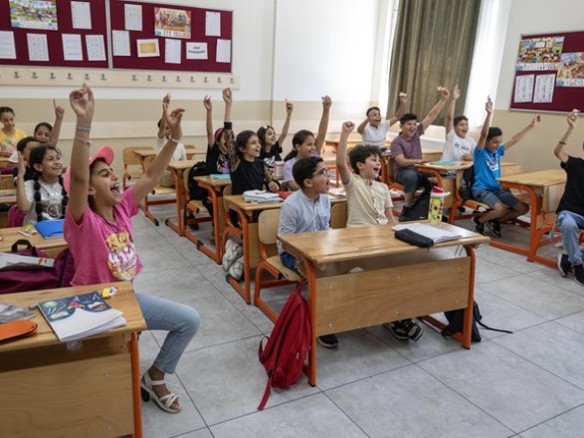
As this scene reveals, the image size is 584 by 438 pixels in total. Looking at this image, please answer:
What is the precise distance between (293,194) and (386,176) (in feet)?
9.45

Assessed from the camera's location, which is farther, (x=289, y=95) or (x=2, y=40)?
(x=289, y=95)

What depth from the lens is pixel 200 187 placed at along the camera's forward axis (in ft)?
14.1

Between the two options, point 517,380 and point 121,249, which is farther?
point 517,380

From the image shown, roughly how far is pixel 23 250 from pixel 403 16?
20.0 ft

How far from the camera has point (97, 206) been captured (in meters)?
1.76

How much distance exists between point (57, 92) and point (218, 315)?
3854 mm

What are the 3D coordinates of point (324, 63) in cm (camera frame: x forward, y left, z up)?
(696, -47, 224)

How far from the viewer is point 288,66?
666 cm

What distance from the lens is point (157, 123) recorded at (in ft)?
19.5

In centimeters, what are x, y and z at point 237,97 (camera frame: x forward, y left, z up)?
(644, 74, 164)

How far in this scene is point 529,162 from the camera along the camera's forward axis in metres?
5.22

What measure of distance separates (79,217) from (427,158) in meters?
4.86

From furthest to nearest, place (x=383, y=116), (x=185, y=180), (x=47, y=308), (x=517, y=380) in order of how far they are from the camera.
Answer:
(x=383, y=116)
(x=185, y=180)
(x=517, y=380)
(x=47, y=308)

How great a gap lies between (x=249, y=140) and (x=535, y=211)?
8.09 ft

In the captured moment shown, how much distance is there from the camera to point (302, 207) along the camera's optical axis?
2.75 metres

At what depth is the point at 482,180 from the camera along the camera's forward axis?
4.68 metres

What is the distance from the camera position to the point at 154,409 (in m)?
2.02

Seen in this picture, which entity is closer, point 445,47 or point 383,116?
point 445,47

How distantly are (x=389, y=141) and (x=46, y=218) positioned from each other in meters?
5.46

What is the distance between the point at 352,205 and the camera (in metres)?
3.01

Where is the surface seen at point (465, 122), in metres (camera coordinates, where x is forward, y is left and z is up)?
(5.15, -1.81, 1.01)

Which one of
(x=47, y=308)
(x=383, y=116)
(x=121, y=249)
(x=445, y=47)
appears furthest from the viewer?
(x=383, y=116)
